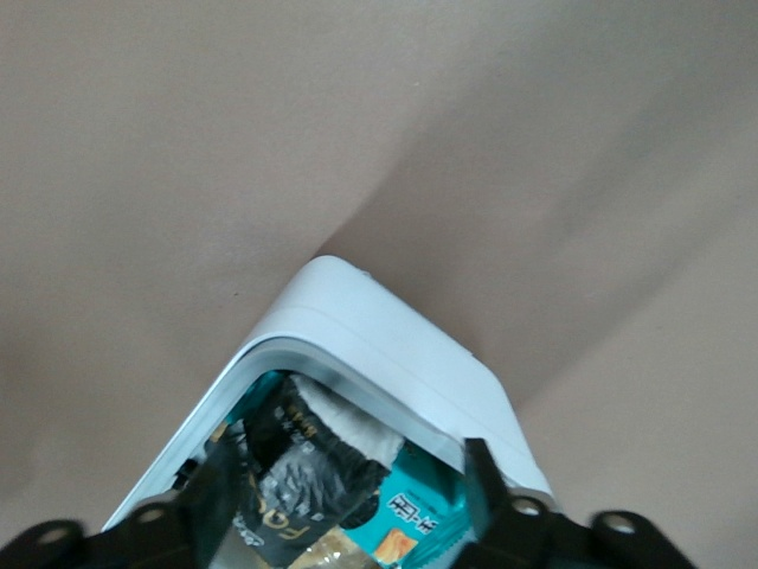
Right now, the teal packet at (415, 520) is 2in from the gripper tips.
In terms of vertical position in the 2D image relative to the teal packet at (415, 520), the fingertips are further up.
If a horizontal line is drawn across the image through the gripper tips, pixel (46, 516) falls below it.
